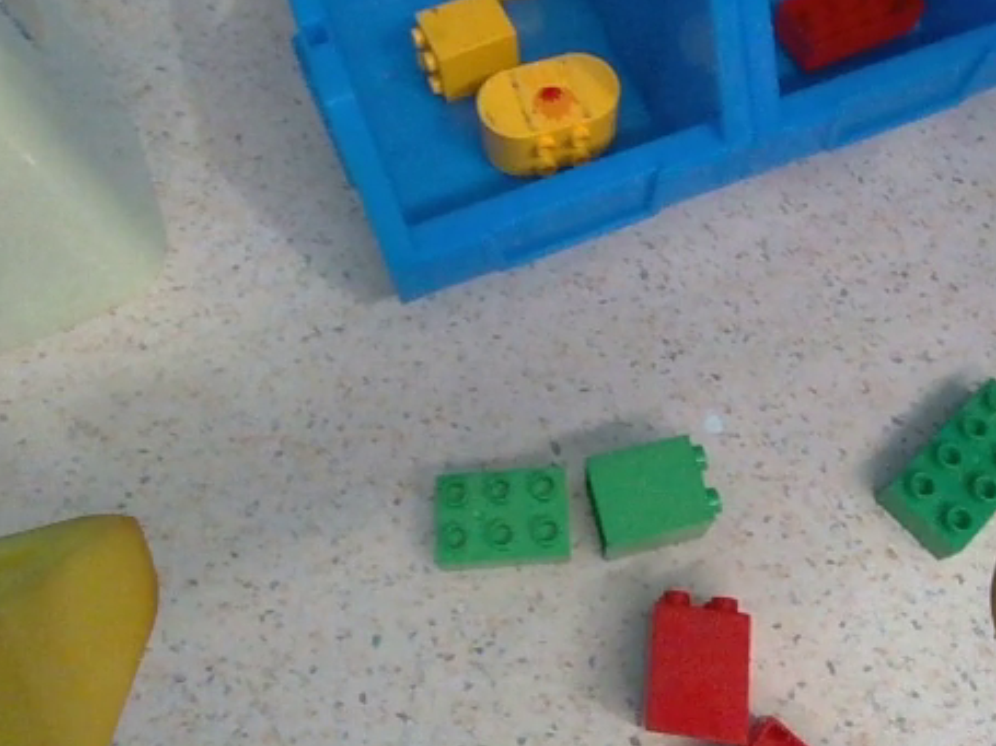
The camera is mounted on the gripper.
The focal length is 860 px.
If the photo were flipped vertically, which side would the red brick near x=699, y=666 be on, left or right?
right
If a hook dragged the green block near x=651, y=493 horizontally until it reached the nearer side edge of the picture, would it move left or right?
right
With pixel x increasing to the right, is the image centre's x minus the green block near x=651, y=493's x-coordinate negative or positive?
negative
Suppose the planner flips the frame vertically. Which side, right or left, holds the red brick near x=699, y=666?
right
